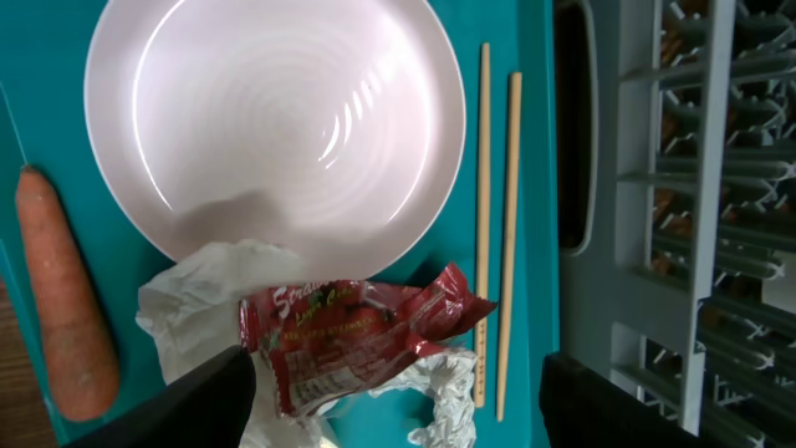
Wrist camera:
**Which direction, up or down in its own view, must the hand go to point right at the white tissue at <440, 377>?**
down

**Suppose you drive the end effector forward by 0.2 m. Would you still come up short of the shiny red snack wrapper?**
Nope.

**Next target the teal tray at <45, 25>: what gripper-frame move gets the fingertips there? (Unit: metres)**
0.168 to the left / 0.073 up / 0.141 forward

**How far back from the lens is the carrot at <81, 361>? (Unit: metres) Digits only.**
0.198

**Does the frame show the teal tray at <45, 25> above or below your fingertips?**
Above.

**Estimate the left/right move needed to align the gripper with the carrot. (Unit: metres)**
0.157 to the left

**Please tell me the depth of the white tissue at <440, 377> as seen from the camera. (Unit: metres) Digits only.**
0.217

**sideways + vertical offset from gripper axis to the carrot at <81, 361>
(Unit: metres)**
0.157 to the left / 0.075 down

